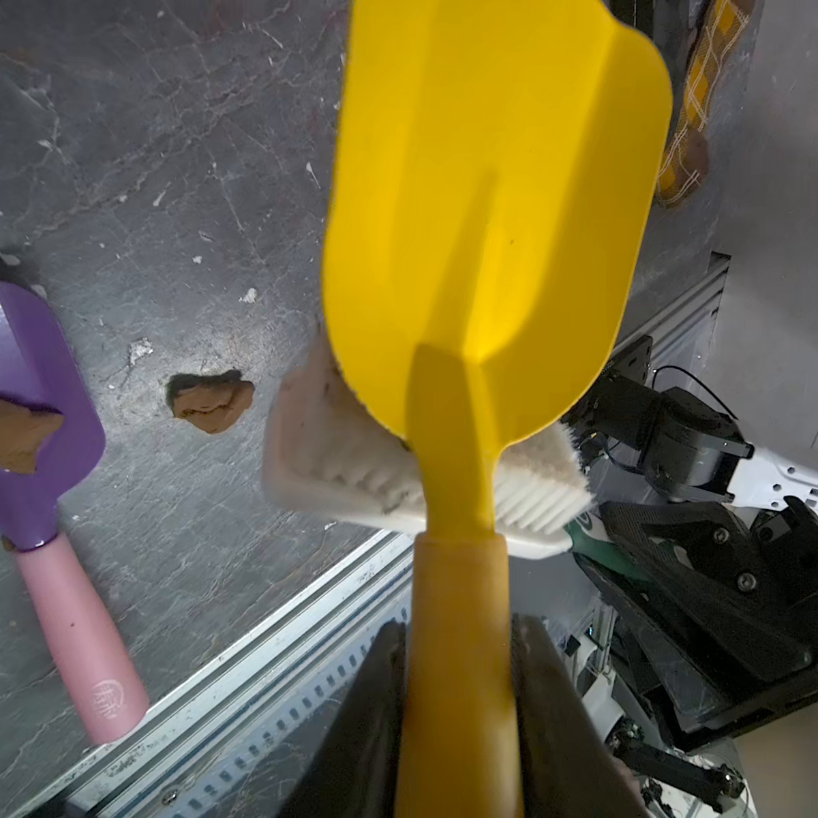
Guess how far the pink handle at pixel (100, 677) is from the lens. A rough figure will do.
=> 20 centimetres
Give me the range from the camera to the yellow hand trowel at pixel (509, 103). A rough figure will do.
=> 11 centimetres
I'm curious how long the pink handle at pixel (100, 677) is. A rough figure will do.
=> 9 centimetres
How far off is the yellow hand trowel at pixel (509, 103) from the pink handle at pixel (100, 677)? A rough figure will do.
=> 27 centimetres
